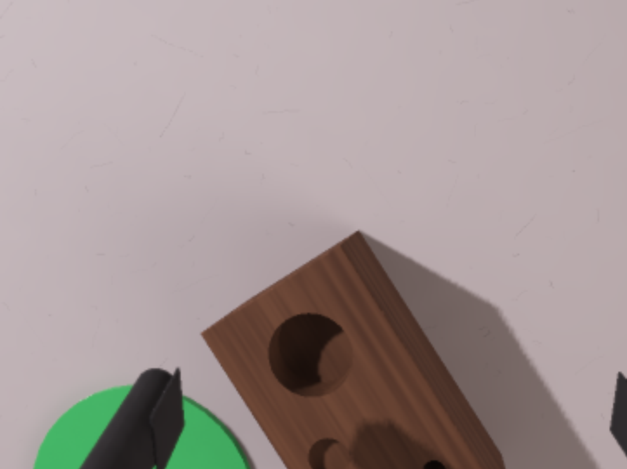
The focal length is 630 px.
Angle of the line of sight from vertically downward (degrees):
11
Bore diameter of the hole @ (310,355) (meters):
0.027
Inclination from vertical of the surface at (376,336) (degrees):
90
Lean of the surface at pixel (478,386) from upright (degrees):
90
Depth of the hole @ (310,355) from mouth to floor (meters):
0.015
